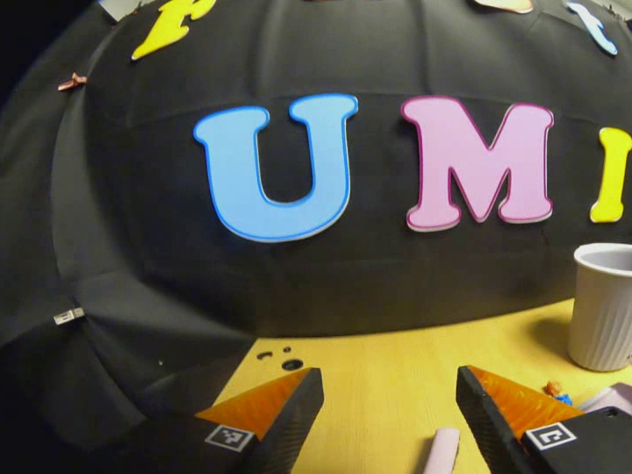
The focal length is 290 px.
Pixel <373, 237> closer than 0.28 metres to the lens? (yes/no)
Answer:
no
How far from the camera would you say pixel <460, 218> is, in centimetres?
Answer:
approx. 48.9 centimetres
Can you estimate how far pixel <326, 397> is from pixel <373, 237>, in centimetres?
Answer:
approx. 37.2 centimetres
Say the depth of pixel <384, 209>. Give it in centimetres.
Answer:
approx. 50.7 centimetres
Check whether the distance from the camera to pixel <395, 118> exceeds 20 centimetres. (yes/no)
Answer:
yes
